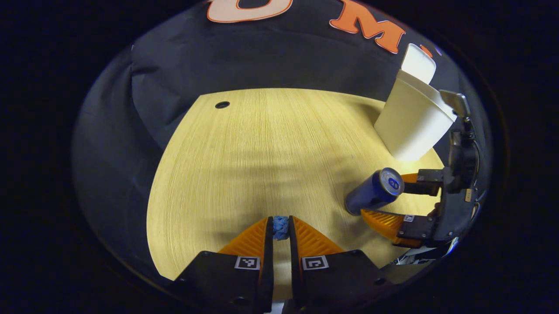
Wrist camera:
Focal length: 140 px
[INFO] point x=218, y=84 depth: 432 mm.
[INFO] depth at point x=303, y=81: 458 mm.
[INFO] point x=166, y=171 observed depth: 251 mm.
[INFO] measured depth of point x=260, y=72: 413 mm.
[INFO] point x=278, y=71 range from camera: 408 mm.
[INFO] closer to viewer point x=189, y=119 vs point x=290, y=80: Point x=189, y=119.
